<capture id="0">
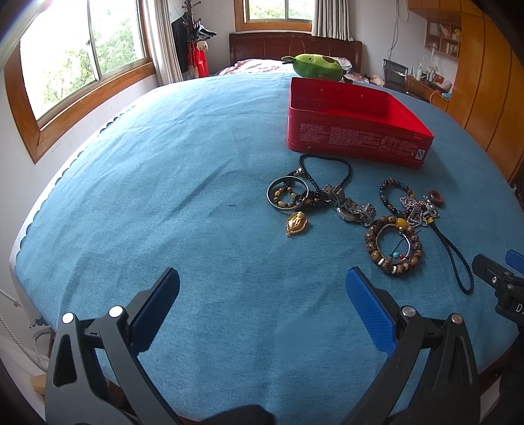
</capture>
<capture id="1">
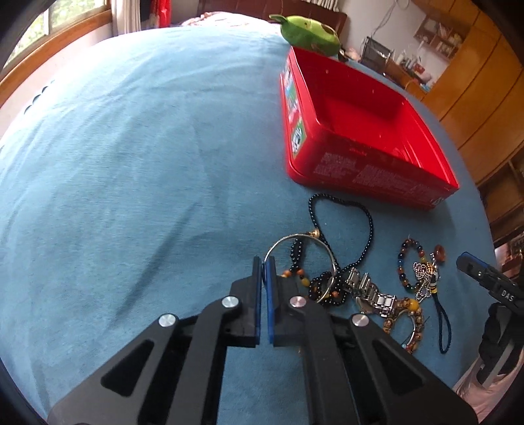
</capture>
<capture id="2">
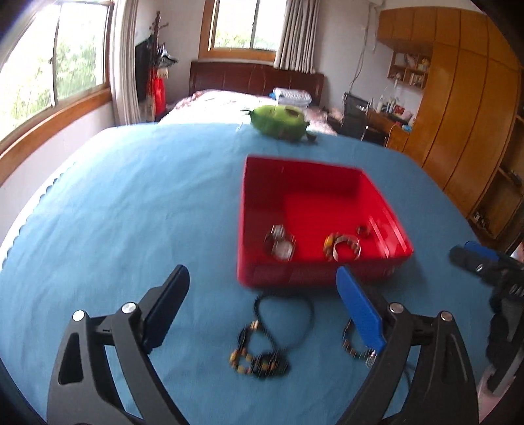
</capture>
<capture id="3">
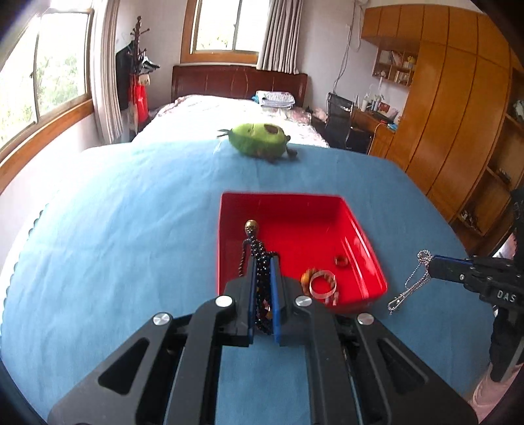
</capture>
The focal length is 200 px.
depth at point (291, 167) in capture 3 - 59.7 centimeters
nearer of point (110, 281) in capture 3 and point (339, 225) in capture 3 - point (110, 281) in capture 3
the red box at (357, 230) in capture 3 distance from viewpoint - 34.9 centimeters
